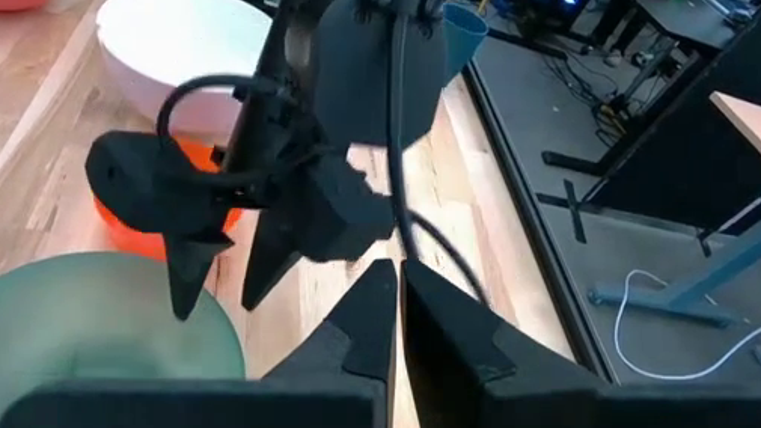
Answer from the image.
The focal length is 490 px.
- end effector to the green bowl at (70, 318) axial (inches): 6.8
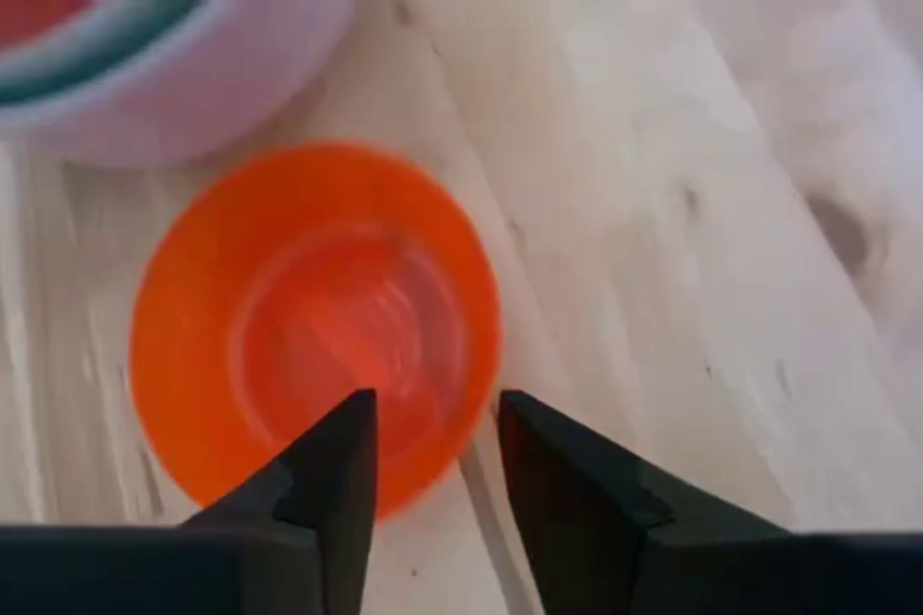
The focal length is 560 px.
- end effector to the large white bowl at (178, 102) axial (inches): 2.8
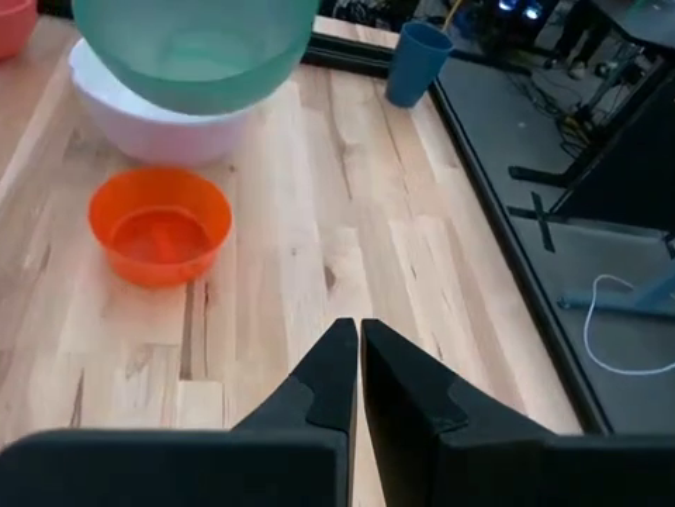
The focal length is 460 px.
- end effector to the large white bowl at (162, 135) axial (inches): 12.8
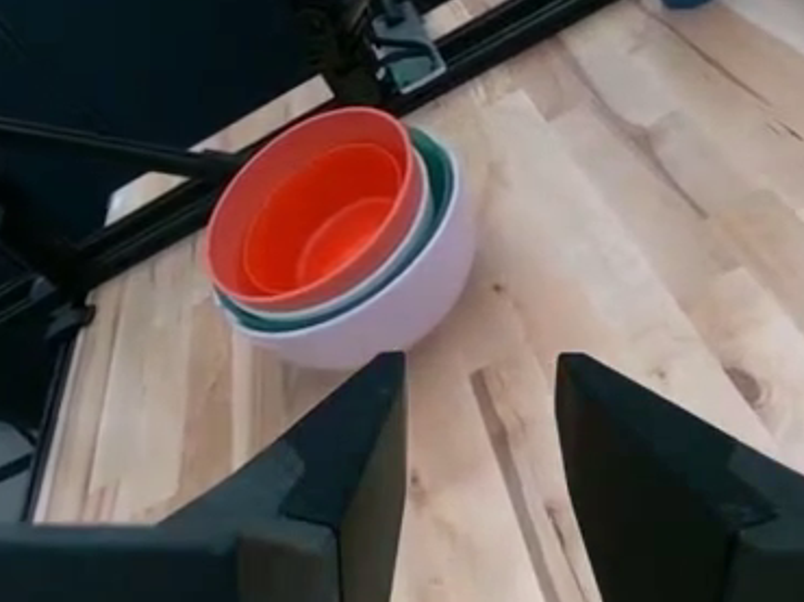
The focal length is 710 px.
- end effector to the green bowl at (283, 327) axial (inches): 10.8
